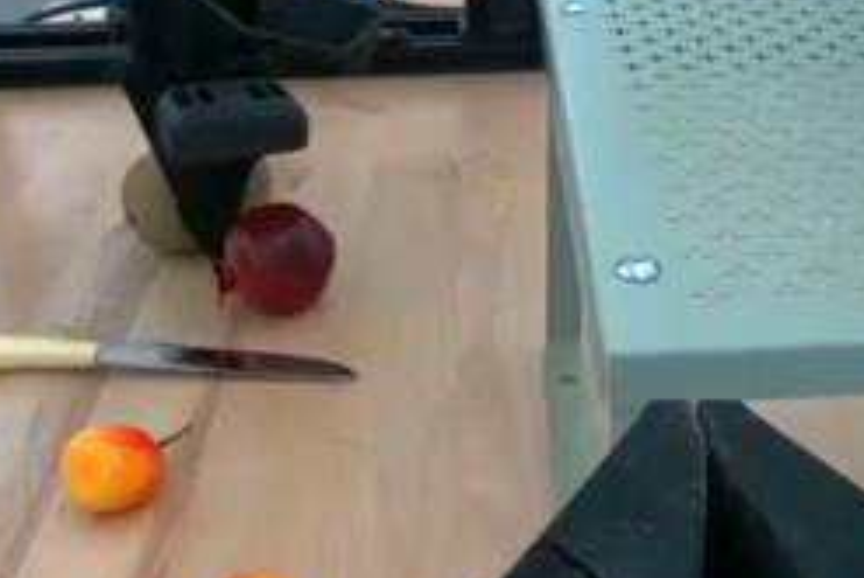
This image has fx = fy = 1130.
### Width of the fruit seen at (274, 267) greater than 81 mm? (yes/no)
no

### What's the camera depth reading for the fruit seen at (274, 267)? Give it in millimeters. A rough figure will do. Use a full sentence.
In camera coordinates, the fruit seen at (274, 267) has a depth of 480 mm.

